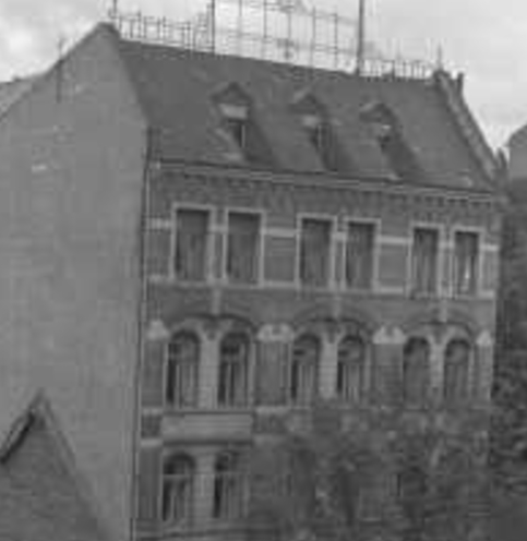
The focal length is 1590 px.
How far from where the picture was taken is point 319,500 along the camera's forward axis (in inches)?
1353

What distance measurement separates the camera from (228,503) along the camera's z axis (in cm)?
3806

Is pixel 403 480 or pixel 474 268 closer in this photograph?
pixel 403 480

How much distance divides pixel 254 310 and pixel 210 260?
1835 millimetres

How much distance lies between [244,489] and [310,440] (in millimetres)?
4010

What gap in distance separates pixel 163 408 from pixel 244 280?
3800 mm

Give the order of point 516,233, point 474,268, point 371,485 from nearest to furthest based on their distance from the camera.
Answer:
point 371,485 < point 474,268 < point 516,233

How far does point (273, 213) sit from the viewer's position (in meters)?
38.5

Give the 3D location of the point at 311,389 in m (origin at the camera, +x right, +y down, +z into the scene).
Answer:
(1.19, 2.97, 39.40)

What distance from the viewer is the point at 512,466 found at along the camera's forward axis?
3767 centimetres

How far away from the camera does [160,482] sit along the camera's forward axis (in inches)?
1438

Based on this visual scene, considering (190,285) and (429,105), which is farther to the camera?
(429,105)

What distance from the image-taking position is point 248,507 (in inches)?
1493

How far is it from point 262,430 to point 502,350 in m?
17.3

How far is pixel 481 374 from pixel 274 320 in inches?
284

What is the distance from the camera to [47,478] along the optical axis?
39.2 m

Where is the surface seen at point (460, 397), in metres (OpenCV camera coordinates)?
(5.06, 3.26, 40.65)

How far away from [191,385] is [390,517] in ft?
21.1

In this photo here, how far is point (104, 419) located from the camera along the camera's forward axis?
37.3m

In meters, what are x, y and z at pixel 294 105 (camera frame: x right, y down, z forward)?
(0.78, -4.19, 40.89)

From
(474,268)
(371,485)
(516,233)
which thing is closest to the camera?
(371,485)

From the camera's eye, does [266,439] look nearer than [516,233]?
Yes

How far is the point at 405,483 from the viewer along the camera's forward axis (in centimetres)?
3440
